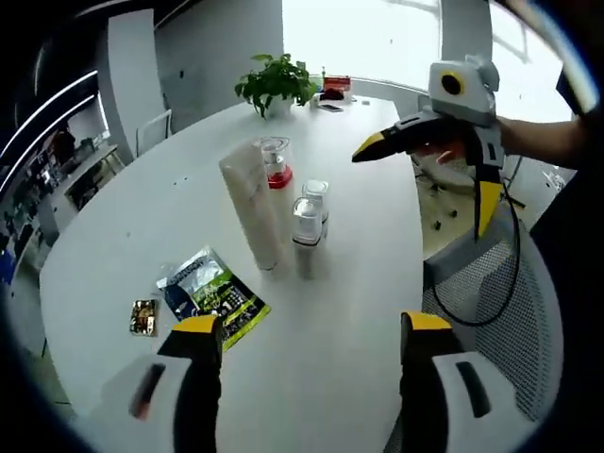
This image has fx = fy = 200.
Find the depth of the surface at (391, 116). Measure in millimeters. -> 936 mm
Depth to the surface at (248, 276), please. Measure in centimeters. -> 27.7 cm
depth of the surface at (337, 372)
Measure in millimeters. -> 181 mm
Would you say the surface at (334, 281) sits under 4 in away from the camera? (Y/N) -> N
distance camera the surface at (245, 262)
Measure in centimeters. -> 29.2 cm
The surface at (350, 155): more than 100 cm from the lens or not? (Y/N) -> N
